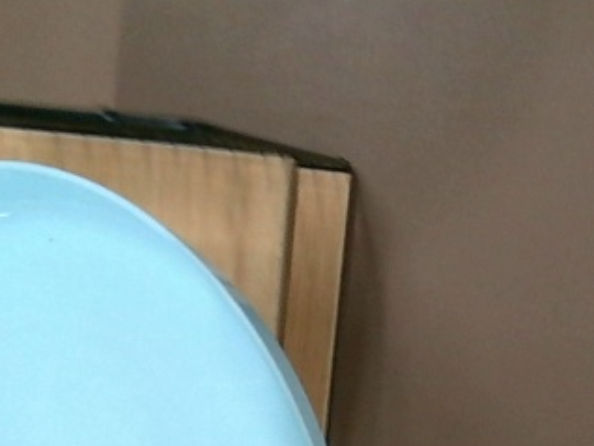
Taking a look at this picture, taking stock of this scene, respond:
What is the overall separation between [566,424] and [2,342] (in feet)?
1.139

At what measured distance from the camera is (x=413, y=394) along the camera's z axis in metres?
0.444

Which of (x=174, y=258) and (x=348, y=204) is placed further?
(x=348, y=204)

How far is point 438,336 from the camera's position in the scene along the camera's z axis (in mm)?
439

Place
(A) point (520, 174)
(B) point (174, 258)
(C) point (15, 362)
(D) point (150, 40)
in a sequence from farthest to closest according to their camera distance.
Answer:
1. (D) point (150, 40)
2. (A) point (520, 174)
3. (C) point (15, 362)
4. (B) point (174, 258)

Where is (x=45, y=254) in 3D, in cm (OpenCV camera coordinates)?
(-6.0, 0.8, 18.2)

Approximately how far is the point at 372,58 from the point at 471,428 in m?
0.235

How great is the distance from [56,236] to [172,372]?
0.139 ft

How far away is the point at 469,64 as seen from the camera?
0.426 meters

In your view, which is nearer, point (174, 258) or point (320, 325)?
point (174, 258)

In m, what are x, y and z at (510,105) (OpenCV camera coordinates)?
(0.126, -0.069, 0.421)

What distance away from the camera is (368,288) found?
0.447m

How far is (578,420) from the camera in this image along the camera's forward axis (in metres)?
0.421

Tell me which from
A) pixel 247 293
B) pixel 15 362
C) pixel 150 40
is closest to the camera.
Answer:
pixel 15 362

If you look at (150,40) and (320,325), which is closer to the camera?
(320,325)

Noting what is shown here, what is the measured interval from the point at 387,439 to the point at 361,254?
120 mm

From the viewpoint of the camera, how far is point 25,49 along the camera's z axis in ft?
1.616

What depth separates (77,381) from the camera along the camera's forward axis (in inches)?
7.20

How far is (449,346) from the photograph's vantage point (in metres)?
0.438

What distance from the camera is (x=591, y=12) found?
1.336 feet

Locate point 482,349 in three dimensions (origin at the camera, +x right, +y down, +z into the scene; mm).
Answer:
(115, 78, 433)

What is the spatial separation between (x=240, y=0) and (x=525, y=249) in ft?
0.750

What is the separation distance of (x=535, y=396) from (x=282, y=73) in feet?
0.826
